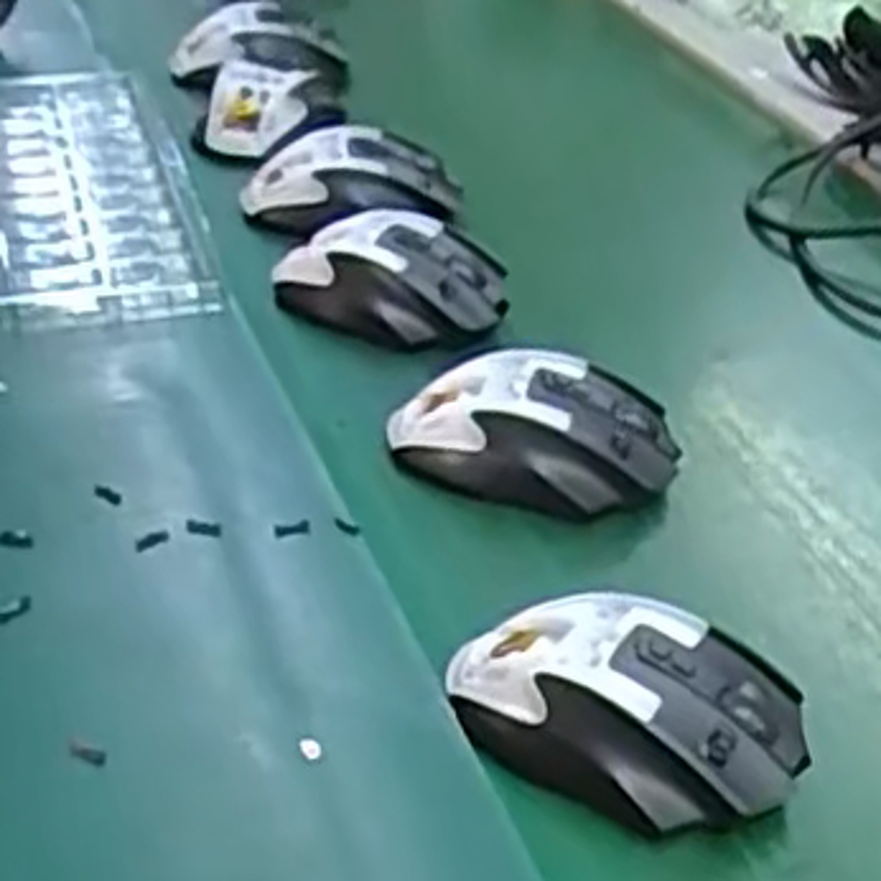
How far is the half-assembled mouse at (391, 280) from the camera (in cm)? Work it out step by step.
Endpoints: (288, 250), (503, 321)
Physical size ≈ 11.0 cm
Size in the image = √((503 - 288)² + (321 - 250)²) = 226 px
Focal length ≈ 1520 px
Distance = focal length × physical size / size in the image = 1520 × 11.0 / 226 = 74.0 cm
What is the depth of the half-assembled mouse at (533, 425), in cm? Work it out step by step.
Endpoints: (394, 410), (676, 475)
Physical size ≈ 11.9 cm
Size in the image = √((676 - 394)² + (475 - 410)²) = 289 px
Distance = focal length × physical size / size in the image = 1520 × 11.9 / 289 = 62.6 cm
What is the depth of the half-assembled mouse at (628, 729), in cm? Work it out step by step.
Endpoints: (461, 645), (786, 805)
Physical size ≈ 11.7 cm
Size in the image = √((786 - 461)² + (805 - 645)²) = 362 px
Distance = focal length × physical size / size in the image = 1520 × 11.7 / 362 = 49.1 cm
